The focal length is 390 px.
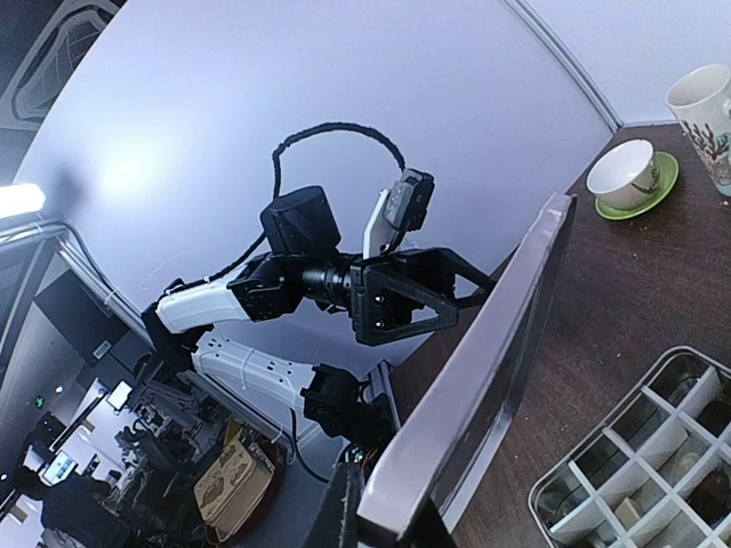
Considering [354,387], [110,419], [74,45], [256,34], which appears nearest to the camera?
[354,387]

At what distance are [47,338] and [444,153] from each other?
4.842 metres

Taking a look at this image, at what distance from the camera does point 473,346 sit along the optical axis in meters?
0.090

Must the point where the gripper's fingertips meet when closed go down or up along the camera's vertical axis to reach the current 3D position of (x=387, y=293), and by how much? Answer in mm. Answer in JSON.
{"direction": "up", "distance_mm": 36}

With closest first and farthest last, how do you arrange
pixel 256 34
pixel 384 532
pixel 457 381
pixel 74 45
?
pixel 384 532, pixel 457 381, pixel 256 34, pixel 74 45

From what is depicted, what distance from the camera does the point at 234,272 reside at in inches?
18.27

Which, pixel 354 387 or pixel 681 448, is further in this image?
pixel 354 387

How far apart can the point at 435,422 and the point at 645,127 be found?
766 millimetres

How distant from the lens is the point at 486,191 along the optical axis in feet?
2.355

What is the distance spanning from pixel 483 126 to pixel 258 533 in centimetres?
91.2

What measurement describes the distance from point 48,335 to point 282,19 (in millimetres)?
4727

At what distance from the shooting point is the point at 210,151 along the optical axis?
65.3cm

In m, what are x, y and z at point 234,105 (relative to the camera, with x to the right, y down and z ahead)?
(-0.251, -0.304, 0.638)

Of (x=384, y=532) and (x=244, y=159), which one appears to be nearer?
(x=384, y=532)

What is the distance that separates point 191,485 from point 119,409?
1.406 m

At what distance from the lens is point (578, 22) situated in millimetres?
548

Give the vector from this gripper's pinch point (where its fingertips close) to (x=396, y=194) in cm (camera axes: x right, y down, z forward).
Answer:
(2.0, -12.1, 23.8)

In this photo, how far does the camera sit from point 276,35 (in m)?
0.613

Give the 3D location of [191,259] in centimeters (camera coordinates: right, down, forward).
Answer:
(-34.8, -2.3, 69.7)

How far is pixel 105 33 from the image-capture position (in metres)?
0.565

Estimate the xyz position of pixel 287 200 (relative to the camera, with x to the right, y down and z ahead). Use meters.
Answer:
(-0.085, -0.072, 0.384)

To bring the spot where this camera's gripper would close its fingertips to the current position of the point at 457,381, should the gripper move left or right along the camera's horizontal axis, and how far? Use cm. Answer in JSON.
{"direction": "right", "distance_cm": 1.8}

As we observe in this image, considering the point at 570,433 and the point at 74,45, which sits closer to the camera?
the point at 570,433

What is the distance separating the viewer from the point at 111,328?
794 mm

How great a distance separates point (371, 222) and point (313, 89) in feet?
1.403

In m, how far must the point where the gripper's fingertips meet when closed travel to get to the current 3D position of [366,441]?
0.513

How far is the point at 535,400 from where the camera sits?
16.01 inches
